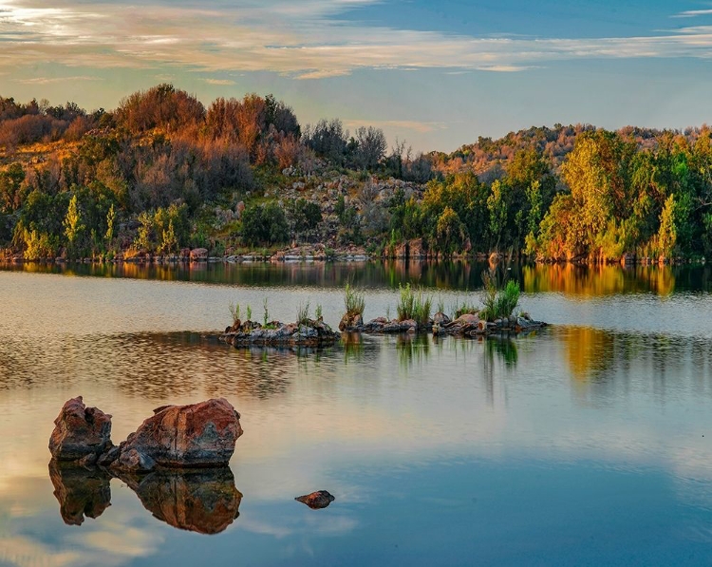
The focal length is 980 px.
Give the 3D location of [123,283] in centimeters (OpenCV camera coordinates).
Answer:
(-1511, 0, 6356)

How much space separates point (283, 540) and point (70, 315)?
103ft

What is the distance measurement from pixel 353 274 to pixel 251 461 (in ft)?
173

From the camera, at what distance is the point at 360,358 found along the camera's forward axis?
1221 inches

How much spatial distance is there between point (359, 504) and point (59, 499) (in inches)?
206

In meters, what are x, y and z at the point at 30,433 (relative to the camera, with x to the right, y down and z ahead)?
(-7.03, 3.24, 21.12)

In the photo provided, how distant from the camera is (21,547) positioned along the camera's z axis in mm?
14828

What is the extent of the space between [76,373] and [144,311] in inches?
666

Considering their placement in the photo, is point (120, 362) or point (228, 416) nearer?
point (228, 416)

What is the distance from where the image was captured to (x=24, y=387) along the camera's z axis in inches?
1027

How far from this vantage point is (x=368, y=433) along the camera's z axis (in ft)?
69.7

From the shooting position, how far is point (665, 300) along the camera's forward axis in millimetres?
49000

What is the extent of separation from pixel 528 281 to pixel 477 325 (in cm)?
2742

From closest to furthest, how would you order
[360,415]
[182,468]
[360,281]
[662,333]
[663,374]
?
[182,468] < [360,415] < [663,374] < [662,333] < [360,281]

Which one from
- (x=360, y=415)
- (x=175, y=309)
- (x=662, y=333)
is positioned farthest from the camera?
(x=175, y=309)

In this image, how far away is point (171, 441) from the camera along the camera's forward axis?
18766 millimetres

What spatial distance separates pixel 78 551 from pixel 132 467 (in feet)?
12.0

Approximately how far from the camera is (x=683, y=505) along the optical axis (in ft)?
54.0

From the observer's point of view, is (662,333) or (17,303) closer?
(662,333)

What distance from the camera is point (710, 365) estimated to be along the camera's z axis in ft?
97.1

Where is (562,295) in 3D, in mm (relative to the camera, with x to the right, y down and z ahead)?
(11073, 662, 52375)

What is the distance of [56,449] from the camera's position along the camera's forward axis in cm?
1916

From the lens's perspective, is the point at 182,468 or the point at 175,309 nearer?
the point at 182,468
